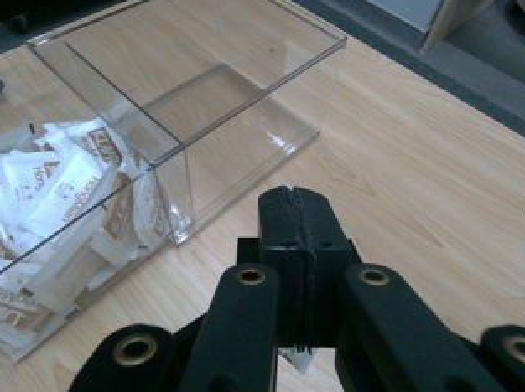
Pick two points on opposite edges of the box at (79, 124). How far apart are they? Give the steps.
True size ≈ 17.2 cm
Edge pixels: (30, 56), (165, 243)
Size in pixels = √((165 - 30)² + (243 - 56)²) = 231 px
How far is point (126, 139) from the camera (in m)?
0.27
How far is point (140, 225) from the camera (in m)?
0.26
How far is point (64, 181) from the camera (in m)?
0.26
